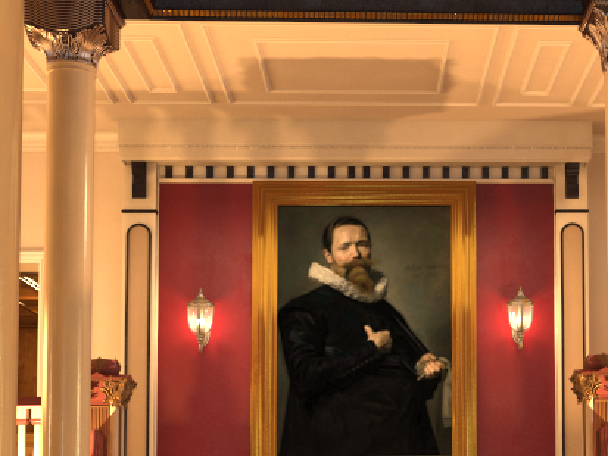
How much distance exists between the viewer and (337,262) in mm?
14747

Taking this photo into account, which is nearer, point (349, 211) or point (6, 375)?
point (6, 375)

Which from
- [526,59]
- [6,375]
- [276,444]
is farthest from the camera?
[276,444]

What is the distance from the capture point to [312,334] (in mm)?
14591

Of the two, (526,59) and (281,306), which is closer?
(526,59)

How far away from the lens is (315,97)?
14.0 meters

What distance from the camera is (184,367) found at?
1461 centimetres

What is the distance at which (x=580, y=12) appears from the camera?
414 inches

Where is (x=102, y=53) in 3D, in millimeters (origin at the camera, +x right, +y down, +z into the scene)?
(-1527, -1294, 10379)

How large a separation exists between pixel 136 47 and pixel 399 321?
4.25m

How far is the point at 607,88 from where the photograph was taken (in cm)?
1005

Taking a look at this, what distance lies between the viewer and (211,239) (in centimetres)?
1490

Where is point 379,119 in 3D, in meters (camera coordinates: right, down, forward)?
(0.83, -1.19, 14.68)

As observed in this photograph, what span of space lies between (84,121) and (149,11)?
1.10 metres

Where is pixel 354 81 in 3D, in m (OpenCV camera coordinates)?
(0.50, -1.46, 13.40)

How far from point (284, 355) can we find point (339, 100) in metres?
2.88

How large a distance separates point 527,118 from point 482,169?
83 centimetres

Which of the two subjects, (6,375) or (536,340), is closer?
(6,375)

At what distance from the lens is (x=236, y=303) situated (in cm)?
1473

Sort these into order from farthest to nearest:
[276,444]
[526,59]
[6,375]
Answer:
[276,444] > [526,59] > [6,375]

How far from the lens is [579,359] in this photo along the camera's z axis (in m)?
14.3

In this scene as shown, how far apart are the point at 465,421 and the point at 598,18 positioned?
5724mm

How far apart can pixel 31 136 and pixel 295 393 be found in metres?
4.25
